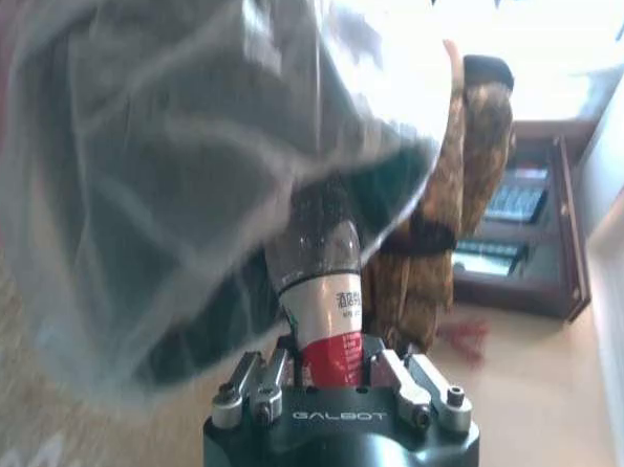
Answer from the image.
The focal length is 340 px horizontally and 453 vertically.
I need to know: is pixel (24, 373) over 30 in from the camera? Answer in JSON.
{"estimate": false}
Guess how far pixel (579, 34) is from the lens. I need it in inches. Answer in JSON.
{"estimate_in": 132.2}
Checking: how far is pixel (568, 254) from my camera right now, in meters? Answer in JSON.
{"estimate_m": 3.054}
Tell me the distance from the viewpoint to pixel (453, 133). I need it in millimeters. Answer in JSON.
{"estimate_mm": 1500}
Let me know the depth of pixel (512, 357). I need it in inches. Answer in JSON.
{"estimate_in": 119.6}
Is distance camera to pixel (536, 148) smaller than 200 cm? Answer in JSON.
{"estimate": false}
